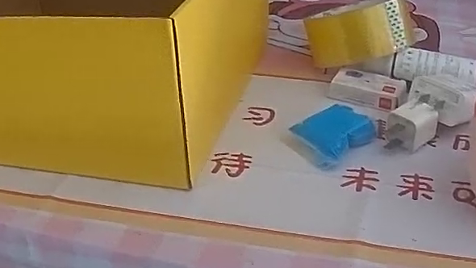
I'd like the distance from the camera to the white charger plug at <415, 123>. In cm, please. Round it. Digits only. If it isn't there, say missing.
41

Measure the width of the blue packet from the image. In cm, please. Round it. Digits only. If it isn't there, say missing.
5

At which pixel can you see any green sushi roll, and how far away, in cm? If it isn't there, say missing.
missing

